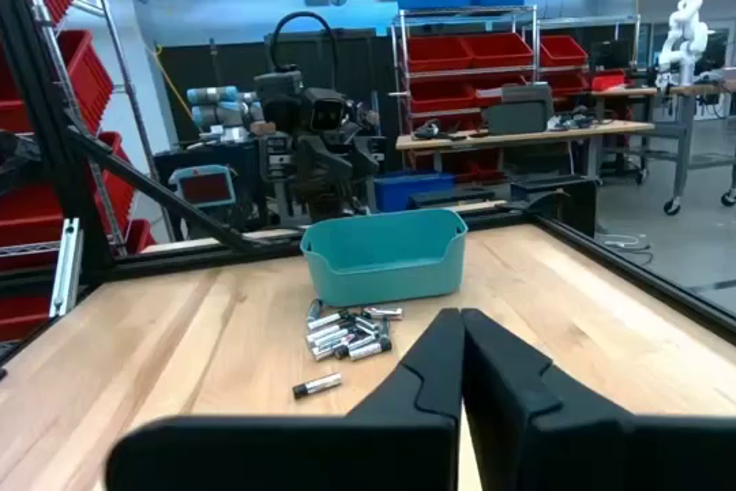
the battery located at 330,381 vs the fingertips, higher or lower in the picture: lower
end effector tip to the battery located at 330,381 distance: 12.3 in
